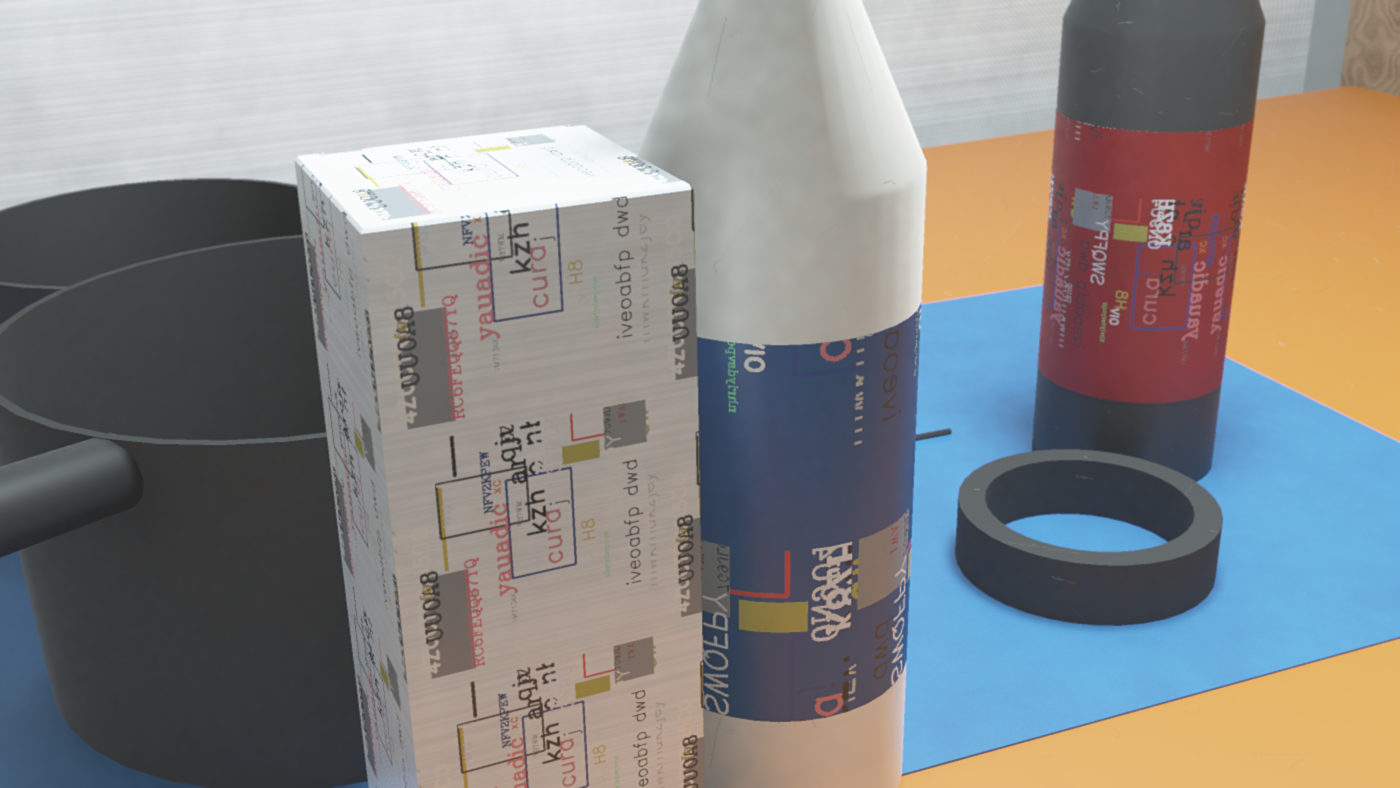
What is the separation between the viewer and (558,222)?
32.4 cm

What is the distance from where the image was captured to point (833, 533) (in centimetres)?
40.4

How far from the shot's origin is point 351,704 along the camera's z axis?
455mm

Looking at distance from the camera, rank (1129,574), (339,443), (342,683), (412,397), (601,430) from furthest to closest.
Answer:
(1129,574), (342,683), (339,443), (601,430), (412,397)

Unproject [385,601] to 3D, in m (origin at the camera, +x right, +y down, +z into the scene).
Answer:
(-0.072, 0.047, 0.355)

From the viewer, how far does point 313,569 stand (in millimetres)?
435

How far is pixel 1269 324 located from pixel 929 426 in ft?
0.775

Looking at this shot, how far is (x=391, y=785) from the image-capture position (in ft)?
1.295

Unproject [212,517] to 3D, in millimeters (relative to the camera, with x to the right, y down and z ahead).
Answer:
(-134, 34, 426)

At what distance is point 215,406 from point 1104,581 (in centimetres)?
34.0

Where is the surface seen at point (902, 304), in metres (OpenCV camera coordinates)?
(0.051, -0.023, 0.393)

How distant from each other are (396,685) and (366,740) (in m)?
0.069

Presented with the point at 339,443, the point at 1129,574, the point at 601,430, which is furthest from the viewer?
the point at 1129,574

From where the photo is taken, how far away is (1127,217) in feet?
1.961

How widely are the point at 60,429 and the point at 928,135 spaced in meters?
0.955

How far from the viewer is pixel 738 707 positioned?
0.424 meters

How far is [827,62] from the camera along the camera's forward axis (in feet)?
1.213

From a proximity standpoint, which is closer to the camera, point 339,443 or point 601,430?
point 601,430

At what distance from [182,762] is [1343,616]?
0.391 metres

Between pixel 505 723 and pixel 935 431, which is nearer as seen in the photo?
pixel 505 723

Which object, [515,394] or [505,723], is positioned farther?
[505,723]

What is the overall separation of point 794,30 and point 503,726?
0.583 feet

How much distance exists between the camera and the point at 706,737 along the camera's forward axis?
43.3 cm
